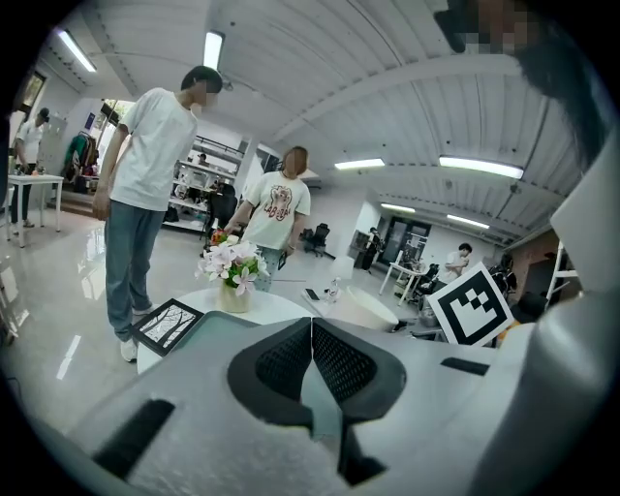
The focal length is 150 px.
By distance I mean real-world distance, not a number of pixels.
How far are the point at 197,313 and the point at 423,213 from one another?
5.700 metres

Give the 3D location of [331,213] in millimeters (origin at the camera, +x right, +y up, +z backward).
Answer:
(746, 1169, -4961)

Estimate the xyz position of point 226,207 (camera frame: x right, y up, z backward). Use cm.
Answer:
(-115.5, 54.6, -182.2)

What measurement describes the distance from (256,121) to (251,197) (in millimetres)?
3041

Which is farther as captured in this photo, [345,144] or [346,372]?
[345,144]

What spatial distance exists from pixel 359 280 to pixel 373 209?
2532mm

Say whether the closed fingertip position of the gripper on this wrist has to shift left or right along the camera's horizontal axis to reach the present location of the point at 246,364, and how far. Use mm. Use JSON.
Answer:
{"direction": "left", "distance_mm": 36}

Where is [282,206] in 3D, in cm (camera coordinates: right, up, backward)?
(-21.2, 30.9, -108.3)

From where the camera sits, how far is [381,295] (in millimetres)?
2935

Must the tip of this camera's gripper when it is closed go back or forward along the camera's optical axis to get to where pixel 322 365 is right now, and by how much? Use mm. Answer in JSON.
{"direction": "back", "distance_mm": 23}

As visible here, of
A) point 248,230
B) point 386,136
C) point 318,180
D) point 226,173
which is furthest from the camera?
point 318,180

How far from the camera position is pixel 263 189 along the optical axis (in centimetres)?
106.2

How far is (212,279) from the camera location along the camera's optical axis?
298 millimetres

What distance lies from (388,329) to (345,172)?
15.254 ft

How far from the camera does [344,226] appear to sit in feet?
15.430

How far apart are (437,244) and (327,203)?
4.185 meters

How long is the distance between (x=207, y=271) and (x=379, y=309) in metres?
0.373

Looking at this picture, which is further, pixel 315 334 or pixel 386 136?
pixel 386 136

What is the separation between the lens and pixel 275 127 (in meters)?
2.763

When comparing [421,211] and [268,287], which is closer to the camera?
[268,287]

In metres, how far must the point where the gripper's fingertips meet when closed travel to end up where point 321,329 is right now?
0.018

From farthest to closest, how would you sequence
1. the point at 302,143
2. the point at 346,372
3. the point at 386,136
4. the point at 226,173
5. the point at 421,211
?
the point at 421,211, the point at 302,143, the point at 226,173, the point at 386,136, the point at 346,372

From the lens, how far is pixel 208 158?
8.870 ft

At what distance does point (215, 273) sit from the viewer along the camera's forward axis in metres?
0.307

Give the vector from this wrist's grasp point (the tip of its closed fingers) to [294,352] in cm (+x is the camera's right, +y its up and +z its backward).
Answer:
(-1.8, -1.4, 2.7)

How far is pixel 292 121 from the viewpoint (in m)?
2.422

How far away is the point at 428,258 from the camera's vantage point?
171.02 inches
